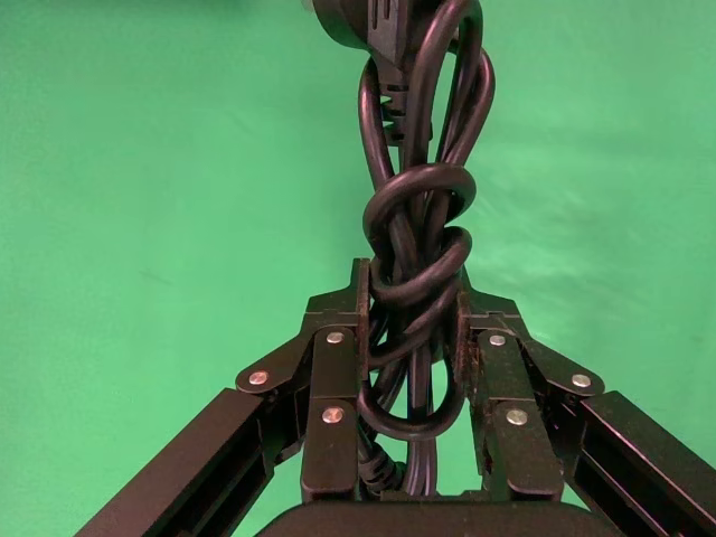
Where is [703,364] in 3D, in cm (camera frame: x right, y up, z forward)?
(20.9, -5.8, 28.2)

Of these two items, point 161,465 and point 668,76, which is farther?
point 668,76

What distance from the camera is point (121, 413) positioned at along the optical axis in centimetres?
32.8

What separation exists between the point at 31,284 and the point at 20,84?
12.1cm

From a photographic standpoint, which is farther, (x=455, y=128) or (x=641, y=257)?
(x=641, y=257)

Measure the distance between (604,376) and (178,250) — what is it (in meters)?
0.272

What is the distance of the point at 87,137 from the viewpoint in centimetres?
29.6

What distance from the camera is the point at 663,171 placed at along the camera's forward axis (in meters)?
0.265

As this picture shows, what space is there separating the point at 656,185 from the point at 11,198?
0.384 meters

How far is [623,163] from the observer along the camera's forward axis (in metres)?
0.267

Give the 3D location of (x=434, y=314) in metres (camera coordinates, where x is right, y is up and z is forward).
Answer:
(0.023, -0.014, 0.143)

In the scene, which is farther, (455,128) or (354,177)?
(354,177)

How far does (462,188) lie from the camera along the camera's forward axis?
135 mm

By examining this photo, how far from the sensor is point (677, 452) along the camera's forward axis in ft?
0.285

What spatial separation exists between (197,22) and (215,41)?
0.014 m

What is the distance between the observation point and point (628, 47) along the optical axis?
0.842 feet

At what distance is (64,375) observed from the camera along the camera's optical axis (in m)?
0.327

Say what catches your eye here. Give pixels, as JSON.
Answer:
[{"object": "power cord", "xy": [415, 223]}]
